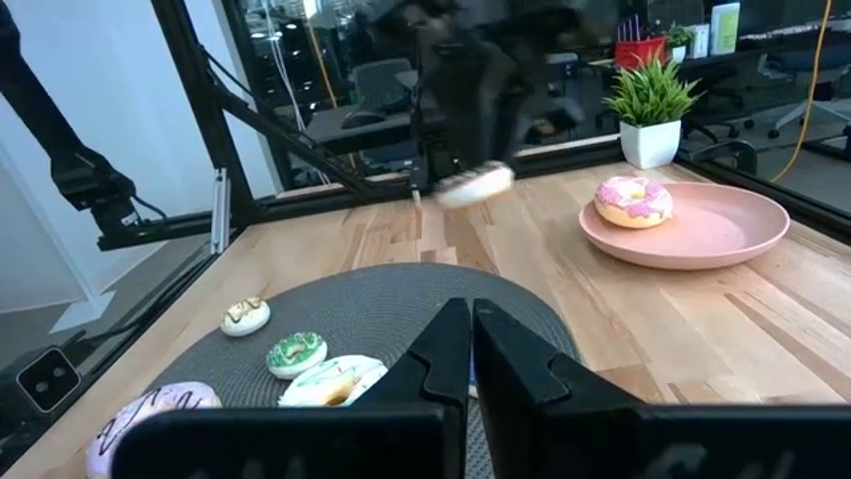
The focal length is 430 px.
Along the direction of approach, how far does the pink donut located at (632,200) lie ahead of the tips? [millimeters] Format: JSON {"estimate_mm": 376}
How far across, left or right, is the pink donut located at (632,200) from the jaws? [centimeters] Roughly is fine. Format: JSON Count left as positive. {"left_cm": -21}
